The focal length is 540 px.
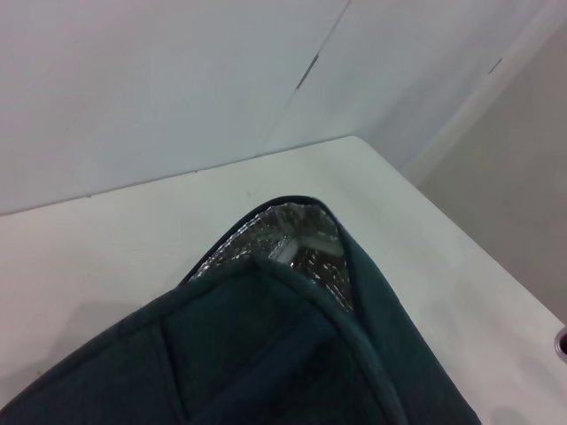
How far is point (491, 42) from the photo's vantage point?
0.997 meters

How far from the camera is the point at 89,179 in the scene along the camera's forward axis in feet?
1.497

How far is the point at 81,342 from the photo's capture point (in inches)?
14.86

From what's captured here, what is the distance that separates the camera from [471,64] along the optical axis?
1027 millimetres

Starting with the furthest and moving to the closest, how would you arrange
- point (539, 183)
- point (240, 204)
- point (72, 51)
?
point (539, 183)
point (240, 204)
point (72, 51)

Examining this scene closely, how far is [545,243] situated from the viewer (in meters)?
1.571

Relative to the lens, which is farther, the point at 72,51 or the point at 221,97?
the point at 221,97

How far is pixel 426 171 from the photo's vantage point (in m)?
1.674

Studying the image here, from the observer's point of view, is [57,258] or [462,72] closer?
[57,258]

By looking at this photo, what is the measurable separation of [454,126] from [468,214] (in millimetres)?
373

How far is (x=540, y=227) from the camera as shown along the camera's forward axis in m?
1.563

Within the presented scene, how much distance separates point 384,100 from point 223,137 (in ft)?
1.207

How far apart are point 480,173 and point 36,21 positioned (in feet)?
4.950

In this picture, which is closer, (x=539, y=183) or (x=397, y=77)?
(x=397, y=77)

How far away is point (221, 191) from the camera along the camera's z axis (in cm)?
58.2

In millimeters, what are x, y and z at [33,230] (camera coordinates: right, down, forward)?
(-189, 12, 421)

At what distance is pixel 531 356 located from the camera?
67.4 centimetres

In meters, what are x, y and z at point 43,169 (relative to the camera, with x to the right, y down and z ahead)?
(-0.174, -0.034, 0.405)

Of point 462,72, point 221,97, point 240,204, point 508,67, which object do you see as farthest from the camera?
point 508,67

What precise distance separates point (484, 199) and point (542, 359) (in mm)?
1024

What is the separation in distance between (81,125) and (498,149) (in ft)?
4.624

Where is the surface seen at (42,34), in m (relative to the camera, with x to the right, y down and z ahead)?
(-0.135, -0.103, 0.312)

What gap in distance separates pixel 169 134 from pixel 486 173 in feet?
4.362
